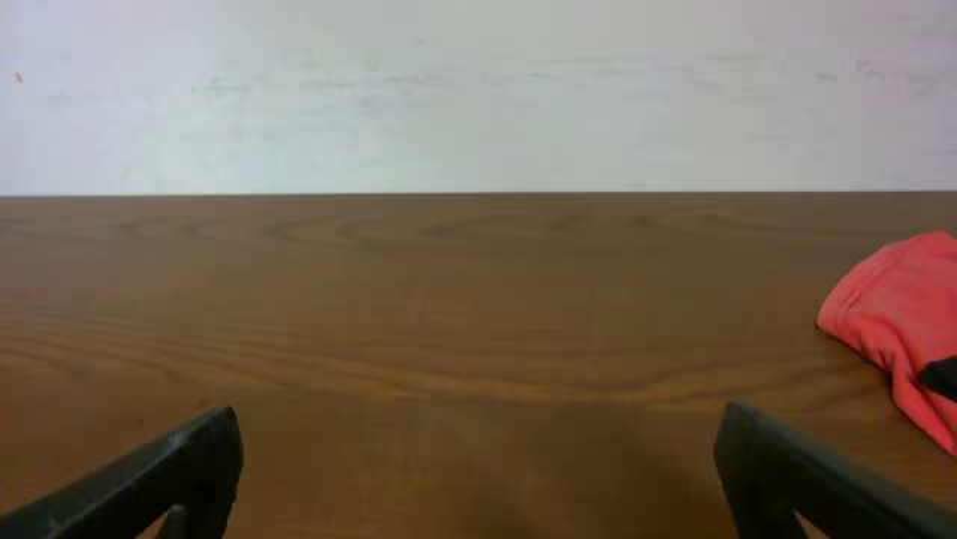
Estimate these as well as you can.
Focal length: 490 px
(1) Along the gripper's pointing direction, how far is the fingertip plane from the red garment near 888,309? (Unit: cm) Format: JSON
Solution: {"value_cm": 23.2}
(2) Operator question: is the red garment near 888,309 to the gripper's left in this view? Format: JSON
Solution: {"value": false}
